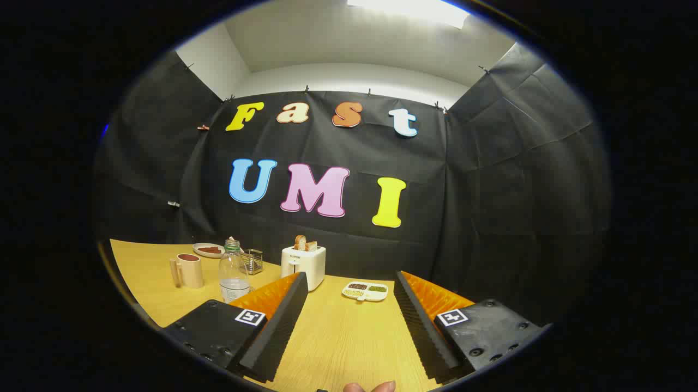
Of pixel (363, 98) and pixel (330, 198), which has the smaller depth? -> pixel (330, 198)
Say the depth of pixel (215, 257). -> approximately 63.6 cm
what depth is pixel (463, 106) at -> approximately 84.5 cm
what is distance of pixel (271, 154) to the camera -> approximately 97.8 cm
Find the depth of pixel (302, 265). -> approximately 52.2 cm
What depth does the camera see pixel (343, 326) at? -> approximately 33.4 cm
